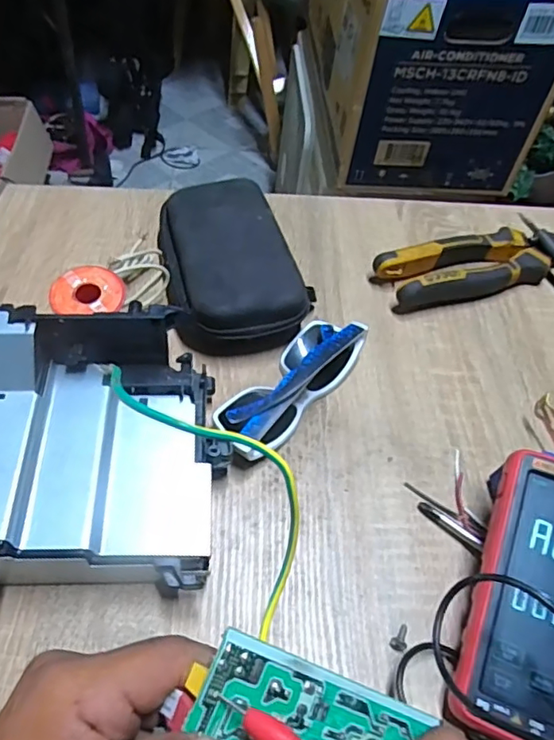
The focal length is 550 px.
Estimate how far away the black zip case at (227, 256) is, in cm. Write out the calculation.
Edge pixels: (239, 177), (238, 355)
Real size ≈ 15.2 cm
Size in pixels = √((239 − 238)² + (355 − 177)²) = 178 px
Depth = focal length × real size / size in pixels = 550 × 15.2 / 178 = 47.0 cm
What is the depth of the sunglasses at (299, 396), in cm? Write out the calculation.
Edge pixels: (233, 448), (365, 324)
Real size ≈ 13.0 cm
Size in pixels = √((365 − 233)² + (448 − 324)²) = 181 px
Depth = focal length × real size / size in pixels = 550 × 13.0 / 181 = 39.5 cm
